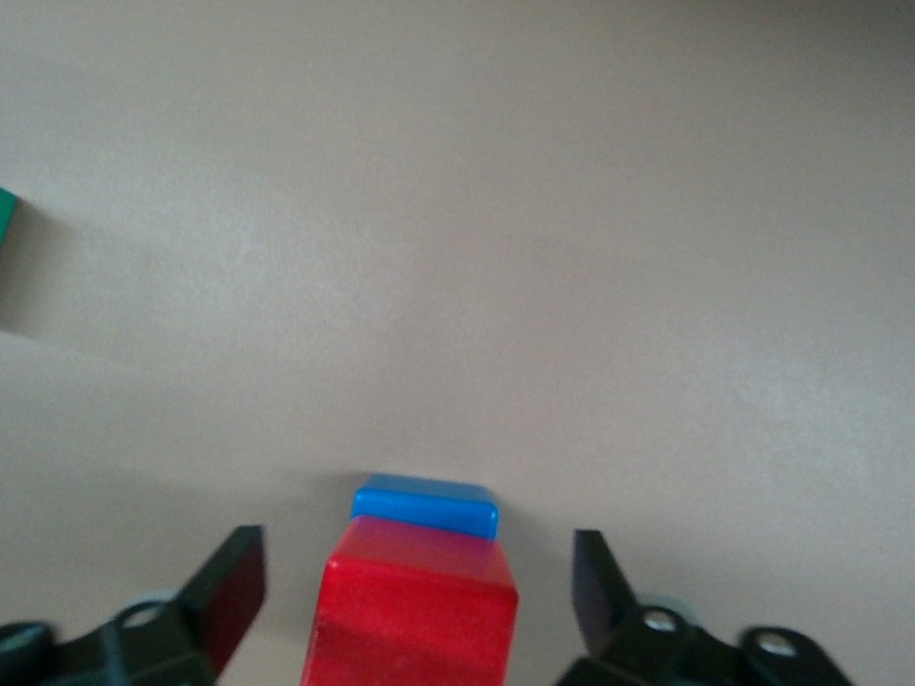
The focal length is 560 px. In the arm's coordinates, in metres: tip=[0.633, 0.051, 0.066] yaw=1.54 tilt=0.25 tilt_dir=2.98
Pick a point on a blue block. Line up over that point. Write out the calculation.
Blue block: pixel (449, 506)
Spot straight below the gripper: (424, 546)
Offset right in the picture ≈ 0.008 m
Offset up in the picture ≈ 0.007 m
Picture right, in the arm's axes = (cos(yaw), sin(yaw)) = (cos(1.54), sin(1.54)) = (0.031, 1.000)
Picture up, in the arm's axes = (-sin(yaw), cos(yaw)) = (-1.000, 0.031)
Move = offset right * picture right + offset up * picture up = 0.008 * (0.031, 1.000) + 0.007 * (-1.000, 0.031) = (-0.007, 0.008) m
Target = tip + move = (0.633, 0.051) + (-0.007, 0.008) = (0.626, 0.059) m
Length of the move = sqrt((-0.007)^2 + 0.008^2) = 0.011 m
Lined up already (within 0.02 m)? 0.011 < 0.02, so yes
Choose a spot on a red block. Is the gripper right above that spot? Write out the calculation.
Red block: pixel (418, 600)
Spot straight below the gripper: (424, 546)
Offset right in the picture ≈ -0.001 m
Offset up in the picture ≈ -0.007 m
Picture right, in the arm's axes = (cos(yaw), sin(yaw)) = (cos(1.54), sin(1.54)) = (0.031, 1.000)
Picture up, in the arm's axes = (-sin(yaw), cos(yaw)) = (-1.000, 0.031)
Move = offset right * picture right + offset up * picture up = -0.001 * (0.031, 1.000) + (-0.007) * (-1.000, 0.031) = (0.007, -0.001) m
Target = tip + move = (0.633, 0.051) + (0.007, -0.001) = (0.640, 0.050) m
Length of the move = sqrt(0.007^2 + (-0.001)^2) = 0.007 m
Lined up (within 0.02 m)? 0.007 < 0.02, so yes
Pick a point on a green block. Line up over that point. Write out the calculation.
Green block: pixel (7, 200)
Spot straight below the gripper: (424, 546)
Offset right in the picture ≈ -0.176 m
Offset up in the picture ≈ 0.131 m
Picture right, in the arm's axes = (cos(yaw), sin(yaw)) = (cos(1.54), sin(1.54)) = (0.031, 1.000)
Picture up, in the arm's axes = (-sin(yaw), cos(yaw)) = (-1.000, 0.031)
Move = offset right * picture right + offset up * picture up = -0.176 * (0.031, 1.000) + 0.131 * (-1.000, 0.031) = (-0.136, -0.172) m
Target = tip + move = (0.633, 0.051) + (-0.136, -0.172) = (0.497, -0.121) m
Length of the move = sqrt((-0.136)^2 + (-0.172)^2) = 0.219 m
Lined up already (within 0.02 m)? 0.219 >= 0.02, so no
